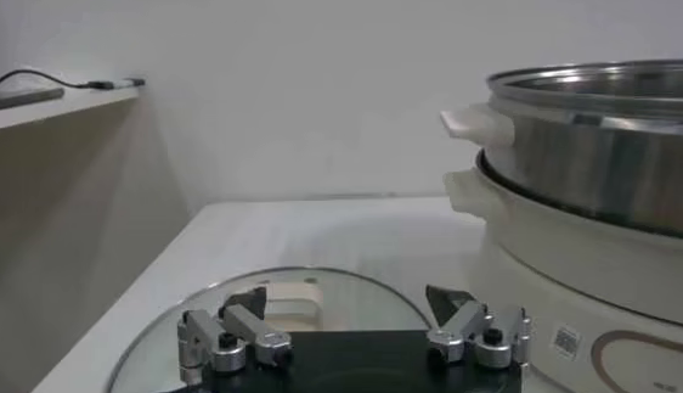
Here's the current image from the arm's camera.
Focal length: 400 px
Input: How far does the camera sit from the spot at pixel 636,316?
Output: 25.1 cm
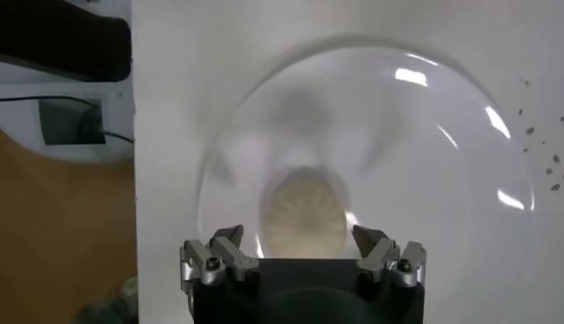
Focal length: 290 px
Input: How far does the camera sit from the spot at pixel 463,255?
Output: 28.9 cm
